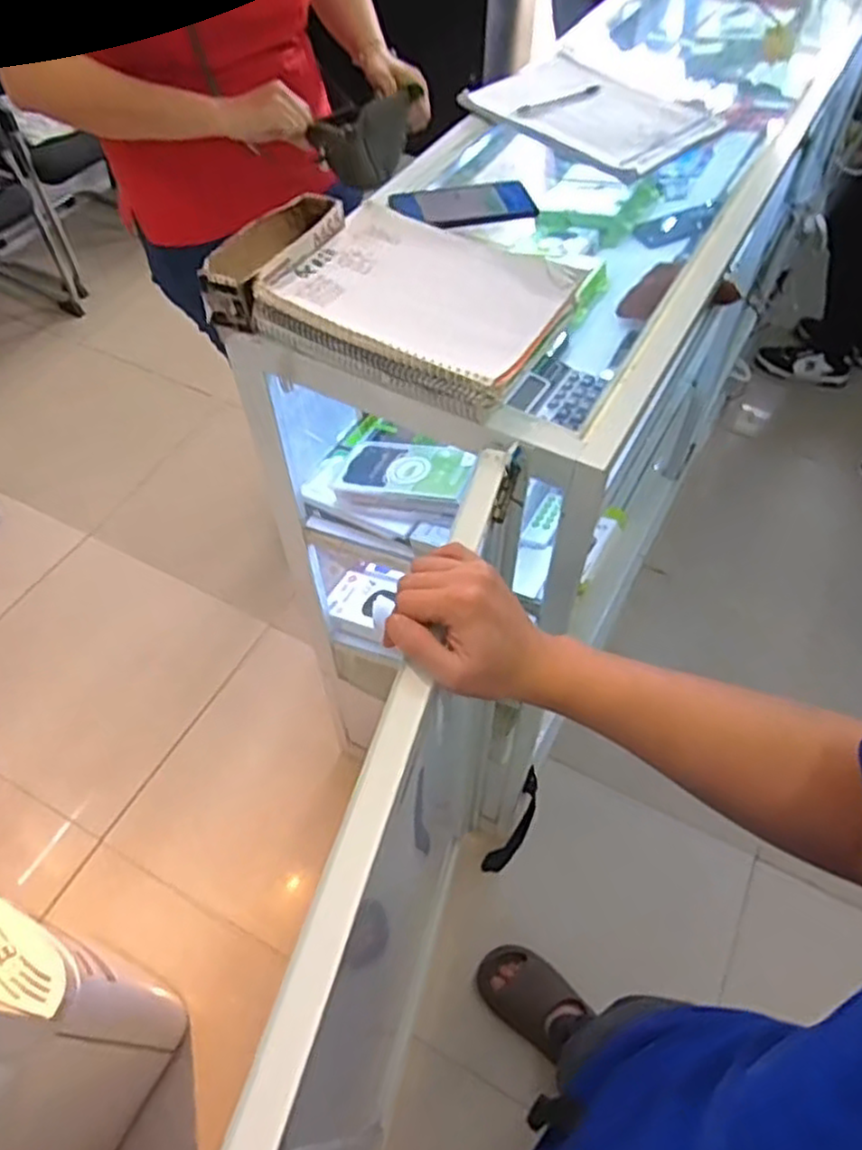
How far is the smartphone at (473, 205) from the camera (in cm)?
84.1
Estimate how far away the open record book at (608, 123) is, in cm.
95.6
